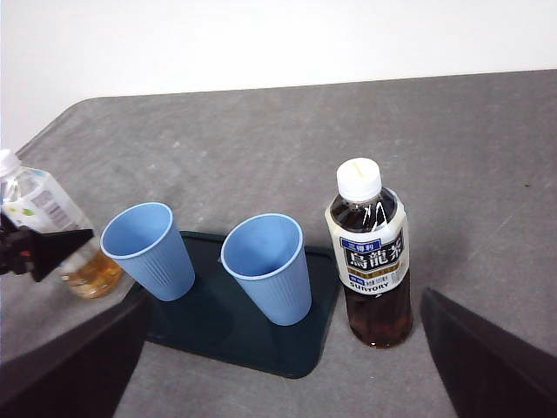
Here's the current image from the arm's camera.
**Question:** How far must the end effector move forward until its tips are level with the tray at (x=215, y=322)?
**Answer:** The tray at (x=215, y=322) is 0.271 meters ahead.

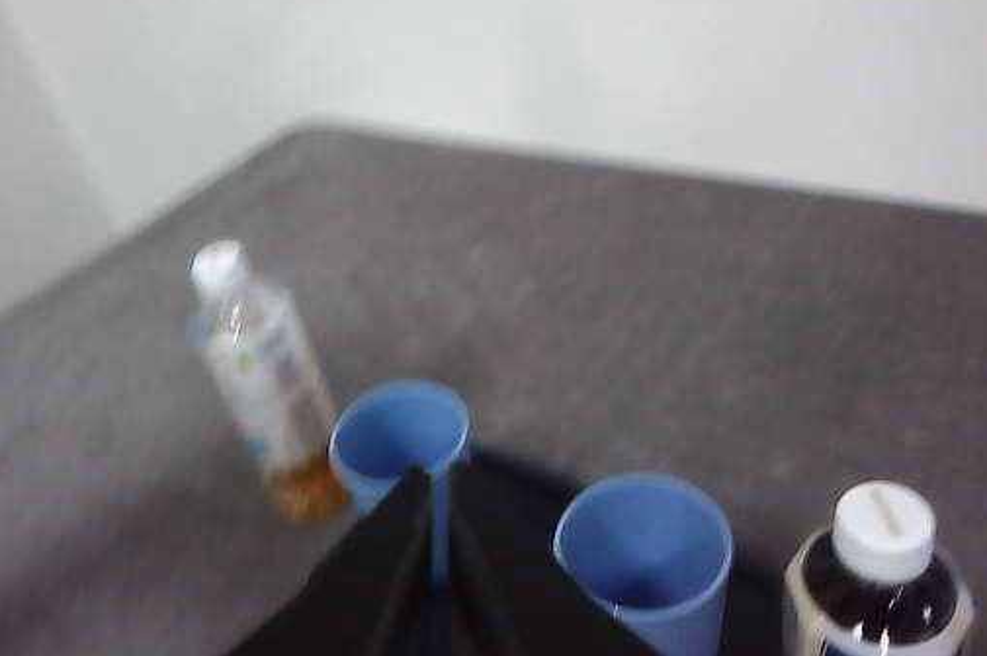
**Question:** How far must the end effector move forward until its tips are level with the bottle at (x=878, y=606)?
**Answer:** The bottle at (x=878, y=606) is 0.147 meters ahead.

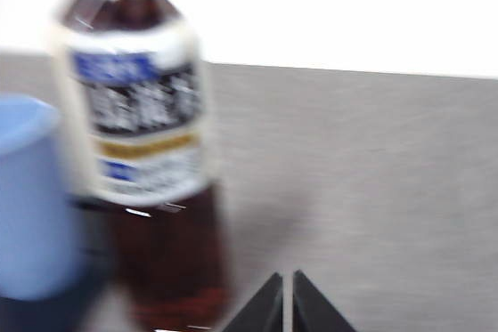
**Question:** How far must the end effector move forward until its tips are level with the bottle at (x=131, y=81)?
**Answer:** The bottle at (x=131, y=81) is 0.068 meters ahead.

